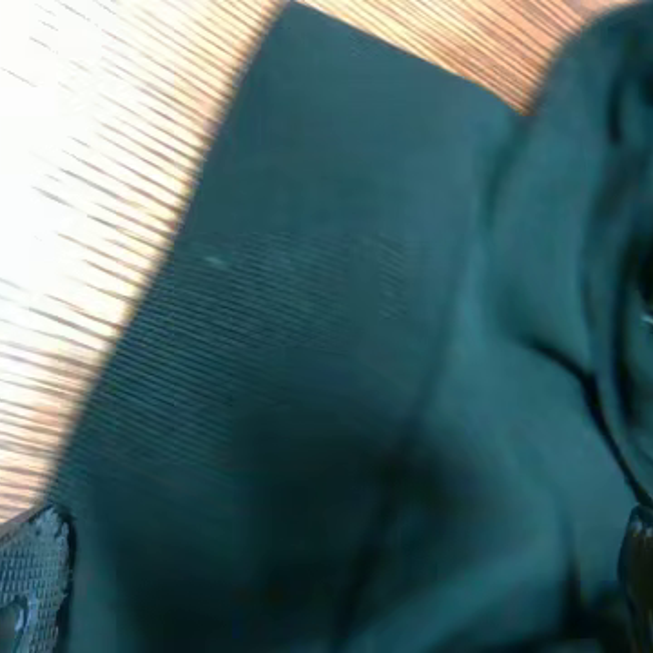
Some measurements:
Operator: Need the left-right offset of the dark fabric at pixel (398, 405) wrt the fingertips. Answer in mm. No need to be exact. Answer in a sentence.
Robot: The lateral move that lines the hand up with the dark fabric at pixel (398, 405) is 12 mm to the right.
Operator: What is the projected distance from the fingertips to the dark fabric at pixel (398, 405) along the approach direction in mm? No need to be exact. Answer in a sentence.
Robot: The remaining forward travel before the fingers are even with the dark fabric at pixel (398, 405) is 43 mm.
